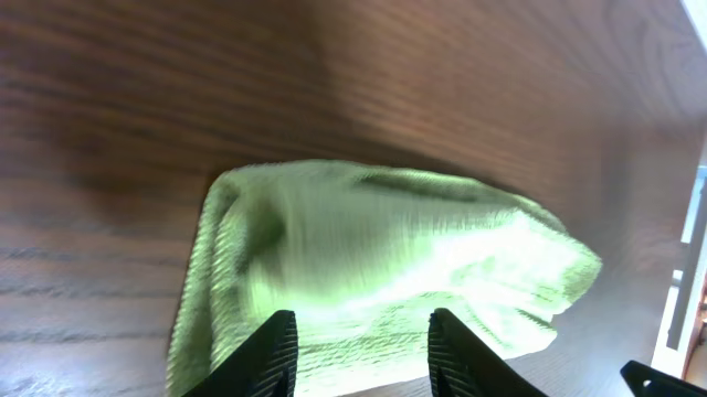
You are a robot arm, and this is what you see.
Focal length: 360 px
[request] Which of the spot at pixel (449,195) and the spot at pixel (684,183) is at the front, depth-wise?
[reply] spot at pixel (449,195)
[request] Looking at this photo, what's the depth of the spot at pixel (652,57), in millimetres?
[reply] 403
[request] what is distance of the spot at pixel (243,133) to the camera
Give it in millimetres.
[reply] 133
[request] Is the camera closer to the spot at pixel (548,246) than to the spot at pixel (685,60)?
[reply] Yes
